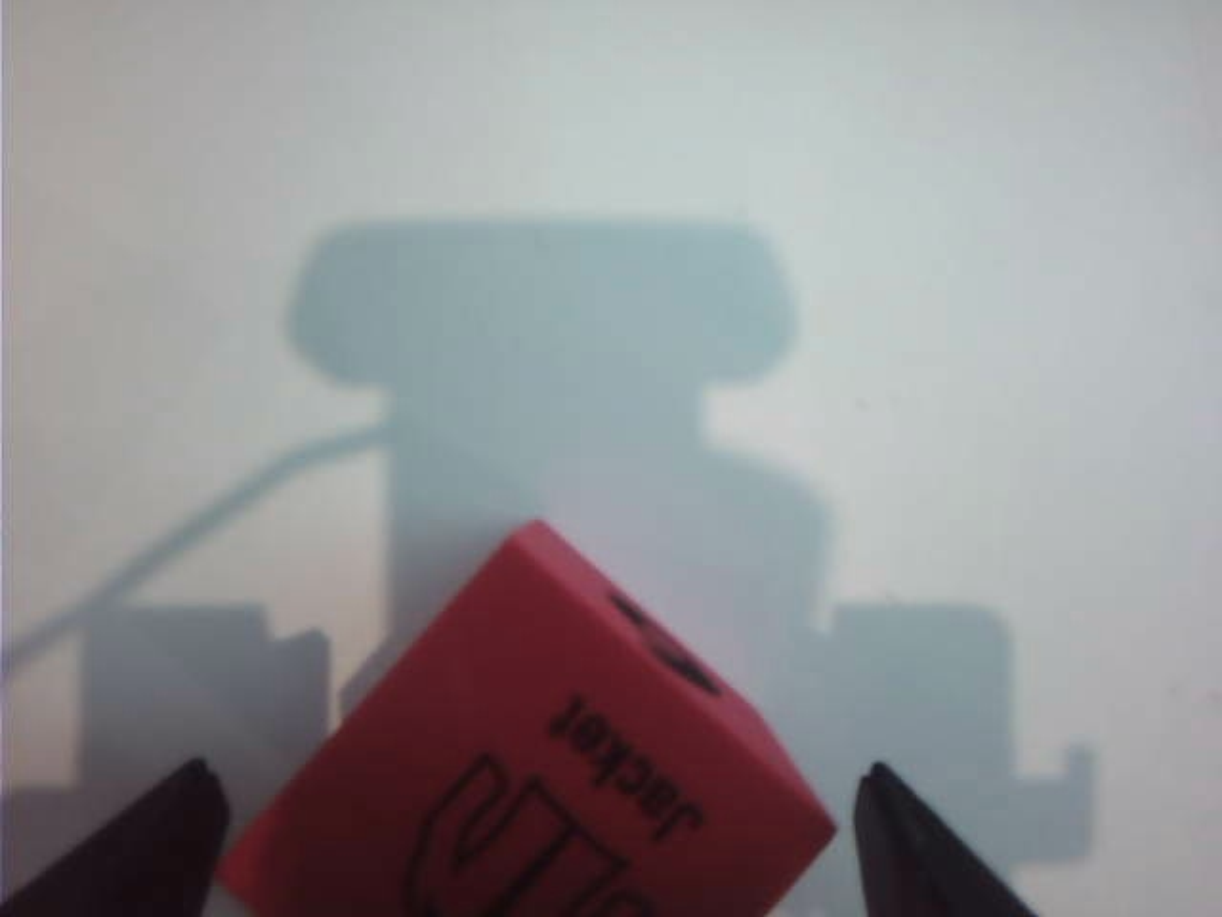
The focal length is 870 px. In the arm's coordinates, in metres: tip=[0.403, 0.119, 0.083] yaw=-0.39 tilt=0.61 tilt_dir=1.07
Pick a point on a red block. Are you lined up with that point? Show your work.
Red block: at (537, 726)
Going straight down, the gripper lands at: (541, 788)
Gap right in the image: about 0.000 m
Gap up in the image: about 0.006 m
Image right, in the arm's axes = (cos(yaw), sin(yaw)) = (cos(-0.39), sin(-0.39)) = (0.925, -0.380)
Image up, in the arm's axes = (-sin(yaw), cos(yaw)) = (0.380, 0.925)
Move = gap right * image right + gap up * image up = 0.000 * (0.925, -0.380) + 0.006 * (0.380, 0.925) = (0.002, 0.006) m
Goal = tip + move = (0.403, 0.119) + (0.002, 0.006) = (0.405, 0.125) m
Distance to move = sqrt(0.002^2 + 0.006^2) = 0.006 m
Lined up (within 0.02 m)? 0.006 < 0.02, so yes
